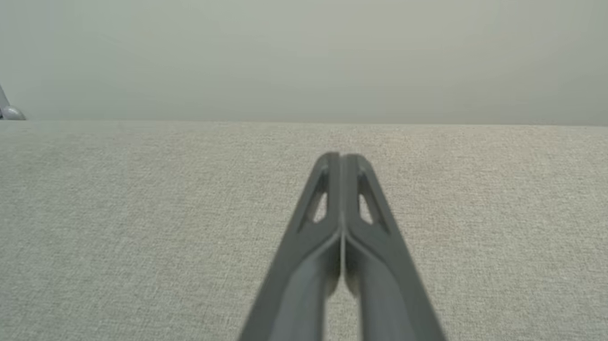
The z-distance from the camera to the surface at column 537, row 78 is 59.4 cm.
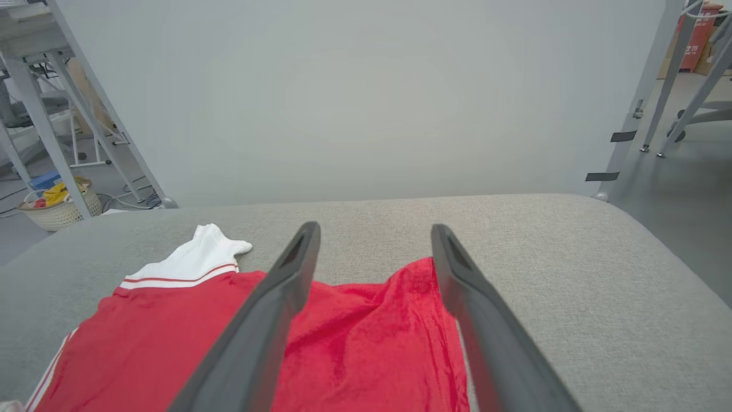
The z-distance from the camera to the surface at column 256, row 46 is 55.7 cm.
